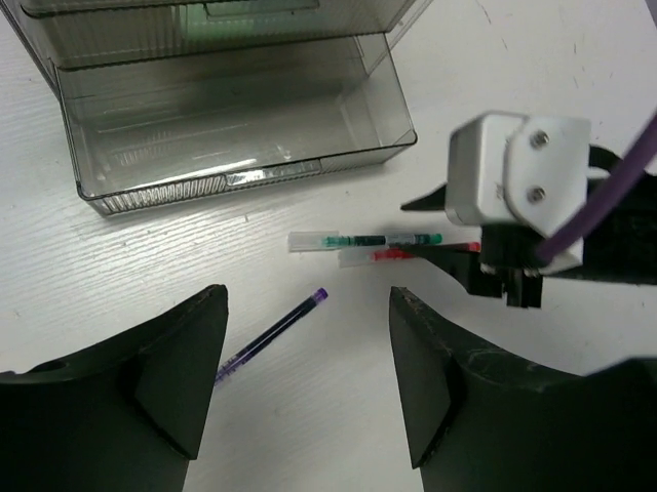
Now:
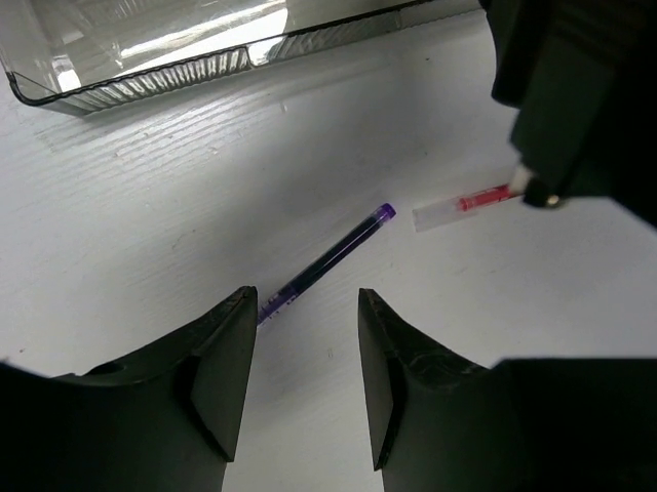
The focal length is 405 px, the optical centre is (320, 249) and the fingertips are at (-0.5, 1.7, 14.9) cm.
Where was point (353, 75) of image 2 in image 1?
[295, 200]
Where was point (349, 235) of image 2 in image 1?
[293, 310]
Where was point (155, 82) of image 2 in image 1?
[163, 194]
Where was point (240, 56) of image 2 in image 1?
[220, 181]
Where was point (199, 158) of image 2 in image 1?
[184, 249]
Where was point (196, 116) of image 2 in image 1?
[185, 221]
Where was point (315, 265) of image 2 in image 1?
[266, 333]
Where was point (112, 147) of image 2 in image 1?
[123, 238]
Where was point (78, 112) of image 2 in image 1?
[107, 212]
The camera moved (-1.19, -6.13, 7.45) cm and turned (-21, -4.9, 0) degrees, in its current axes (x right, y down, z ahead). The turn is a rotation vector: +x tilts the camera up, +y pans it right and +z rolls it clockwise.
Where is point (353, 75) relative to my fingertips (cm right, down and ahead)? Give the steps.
Same point in image 1: (295, 200)
Lens distortion: small
Without the rotation = (295, 200) rotated by (21, 4.9, 0) degrees = (329, 35)
Parallax in y = 35 - 75 = -40 px
Pixels from centre = 35 - 249 = -214 px
Depth = (focal length · move down - pixels from centre · move ahead) / parallax = (405 · (-6.13) - (-214) · 7.45) / (-40) = (-2482.65 - (-1594.3)) / (-40) = -888.35 / (-40) = 22.2 cm
Right of the camera ≈ 1.8 cm
Down from the camera ≈ -9.7 cm
Offset = (right, down, depth) - fingertips = (1.8, -9.7, 22.2) - (-0.5, 1.7, 14.9) = (2.3, -11.4, 7.3) cm
Between the fingers? no
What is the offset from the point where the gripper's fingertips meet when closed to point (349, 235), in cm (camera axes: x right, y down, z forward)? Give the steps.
Same point in image 1: (293, 310)
Lens distortion: small
Without the rotation = (293, 310) rotated by (21, 4.9, 0) degrees = (328, 160)
Parallax in y = 160 - 235 = -75 px
Pixels from centre = 160 - 249 = -89 px
Depth = (focal length · move down - pixels from centre · move ahead) / parallax = (405 · (-6.13) - (-89) · 7.45) / (-75) = (-2482.65 - (-663.05)) / (-75) = -1819.6 / (-75) = 24.3 cm
Right of the camera = (x - centre x) · depth / focal length = (349 - 320) · 24.3 / 405 = 1.7 cm
Down from the camera = (y - centre y) · depth / focal length = (235 - 249) · 24.3 / 405 = -0.8 cm
Offset = (right, down, depth) - fingertips = (1.7, -0.8, 24.3) - (-0.5, 1.7, 14.9) = (2.2, -2.5, 9.4) cm
Between the fingers? no
